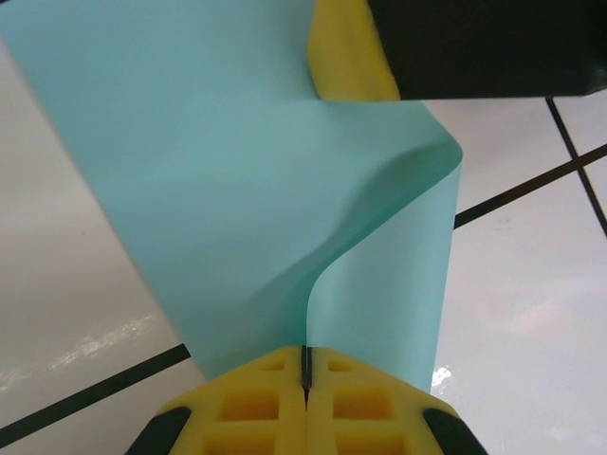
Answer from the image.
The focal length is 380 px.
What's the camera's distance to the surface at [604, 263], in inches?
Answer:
5.2 in
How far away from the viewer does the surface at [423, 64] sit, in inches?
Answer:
2.8 in
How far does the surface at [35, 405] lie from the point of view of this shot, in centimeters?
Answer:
8.5 cm
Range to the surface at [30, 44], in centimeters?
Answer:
9.4 cm
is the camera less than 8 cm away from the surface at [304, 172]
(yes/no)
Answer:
no
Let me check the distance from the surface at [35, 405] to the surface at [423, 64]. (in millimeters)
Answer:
111 mm
